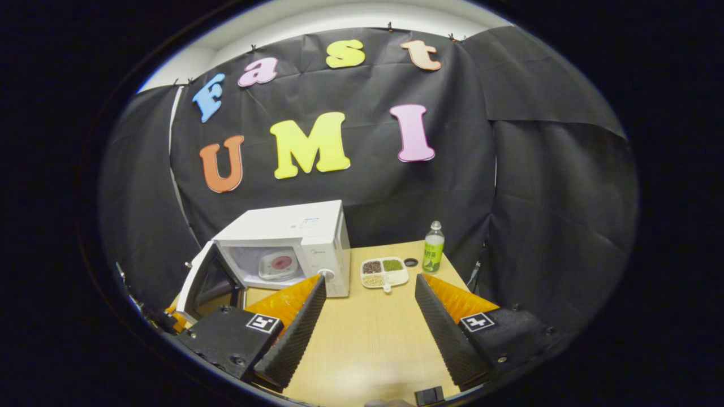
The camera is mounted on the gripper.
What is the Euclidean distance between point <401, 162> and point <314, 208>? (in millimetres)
about 456mm

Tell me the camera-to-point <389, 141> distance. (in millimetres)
about 773mm

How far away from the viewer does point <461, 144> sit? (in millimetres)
about 743mm

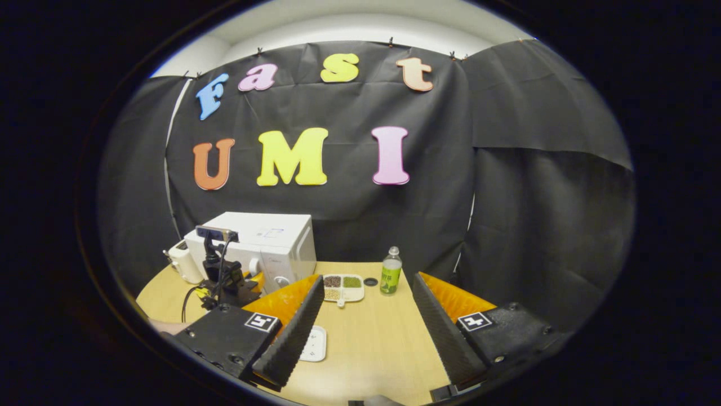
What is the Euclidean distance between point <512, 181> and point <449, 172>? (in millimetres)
about 332mm

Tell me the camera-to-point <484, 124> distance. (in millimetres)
about 636mm

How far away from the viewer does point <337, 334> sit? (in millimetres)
about 390mm

